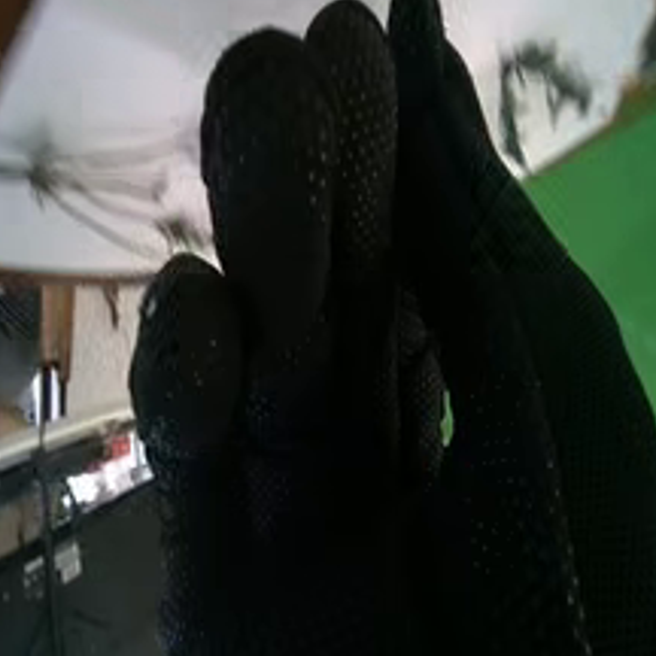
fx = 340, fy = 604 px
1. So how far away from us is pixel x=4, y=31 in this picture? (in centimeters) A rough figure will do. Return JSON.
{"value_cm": 9}
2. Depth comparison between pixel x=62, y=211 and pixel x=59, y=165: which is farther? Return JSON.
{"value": "pixel x=62, y=211"}
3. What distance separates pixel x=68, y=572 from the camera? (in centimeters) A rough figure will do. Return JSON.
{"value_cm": 60}
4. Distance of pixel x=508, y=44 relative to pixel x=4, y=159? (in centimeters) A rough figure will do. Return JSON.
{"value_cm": 23}
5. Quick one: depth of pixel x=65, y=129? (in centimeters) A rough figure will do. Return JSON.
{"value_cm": 12}
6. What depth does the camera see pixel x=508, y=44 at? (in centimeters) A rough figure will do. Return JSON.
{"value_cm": 18}
